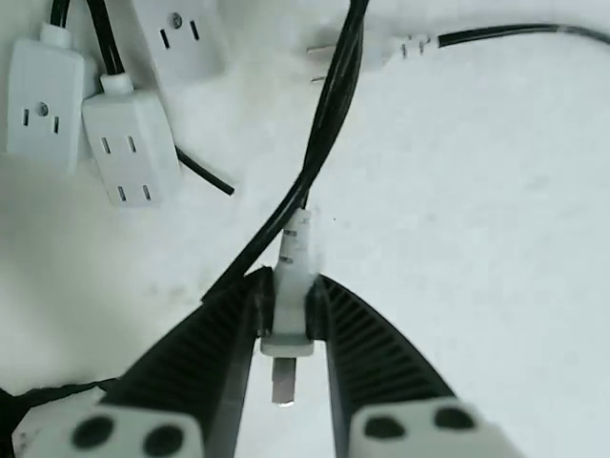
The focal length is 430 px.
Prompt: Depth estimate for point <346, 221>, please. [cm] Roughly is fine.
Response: Approximately 22 cm.

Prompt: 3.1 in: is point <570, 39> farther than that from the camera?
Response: Yes.

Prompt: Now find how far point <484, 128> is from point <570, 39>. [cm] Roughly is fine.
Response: Just about 5 cm.

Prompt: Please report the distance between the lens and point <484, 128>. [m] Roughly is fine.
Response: The depth is 0.19 m.

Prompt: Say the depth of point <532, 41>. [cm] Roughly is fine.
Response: 18 cm or so.

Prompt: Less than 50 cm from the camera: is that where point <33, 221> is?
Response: Yes.

